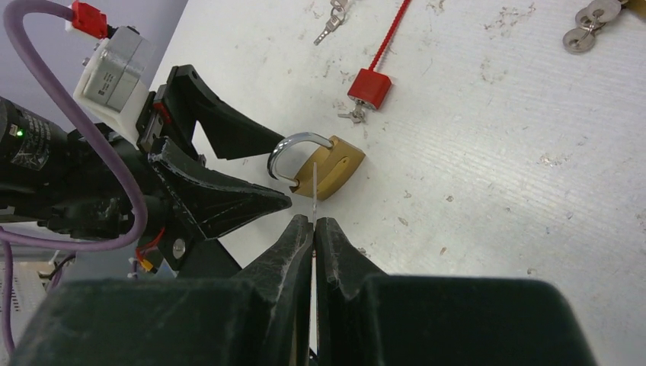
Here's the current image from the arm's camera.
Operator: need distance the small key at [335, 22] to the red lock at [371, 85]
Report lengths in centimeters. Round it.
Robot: approx. 12 cm
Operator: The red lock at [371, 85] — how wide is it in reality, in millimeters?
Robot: approx. 35 mm
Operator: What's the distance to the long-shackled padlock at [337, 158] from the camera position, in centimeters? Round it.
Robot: approx. 31 cm
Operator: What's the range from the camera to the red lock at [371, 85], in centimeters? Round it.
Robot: approx. 32 cm
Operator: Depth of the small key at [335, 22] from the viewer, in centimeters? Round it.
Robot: approx. 39 cm
